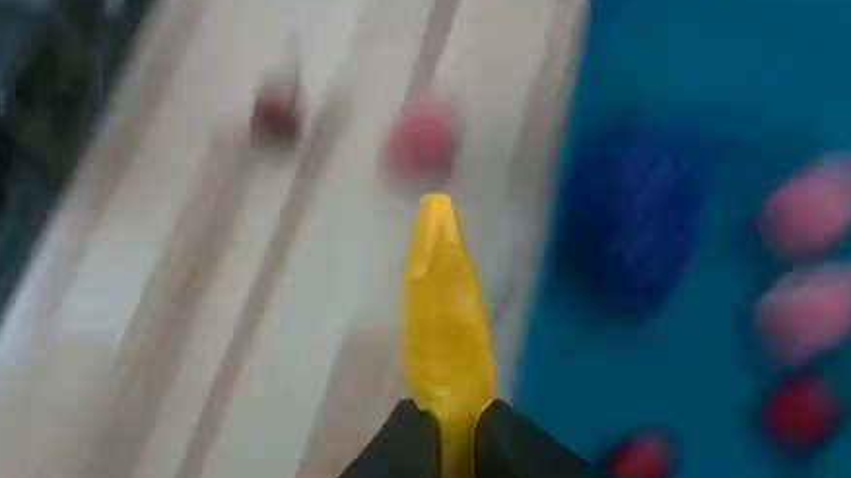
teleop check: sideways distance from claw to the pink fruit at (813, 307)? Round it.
0.13 m right.
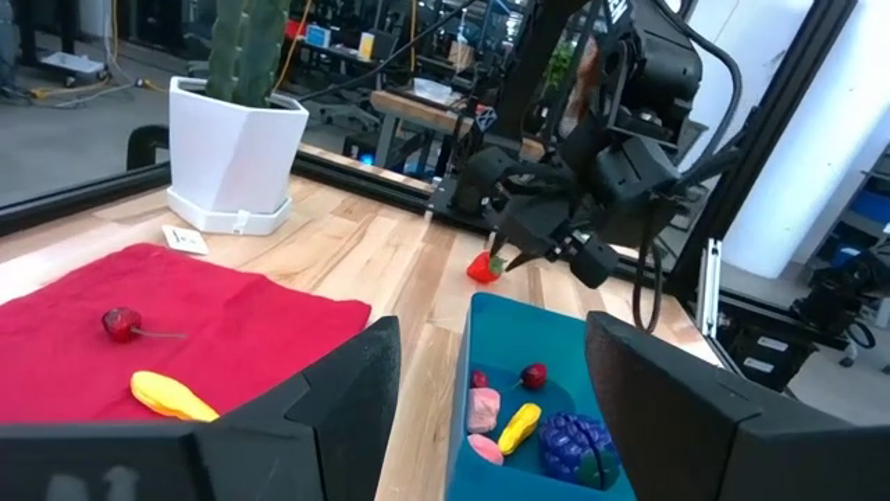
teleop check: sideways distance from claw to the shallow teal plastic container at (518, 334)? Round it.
0.05 m right.
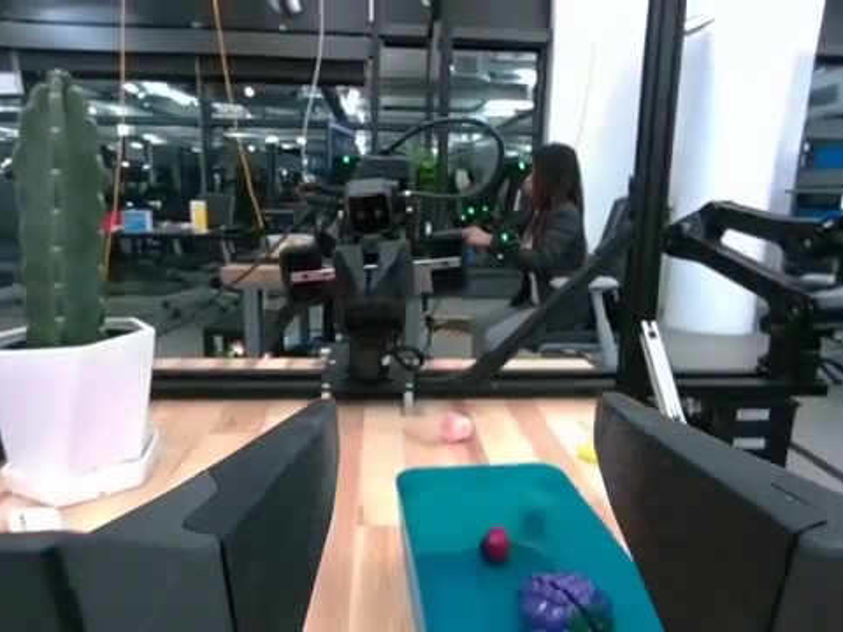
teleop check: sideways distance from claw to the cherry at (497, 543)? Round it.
0.05 m right.
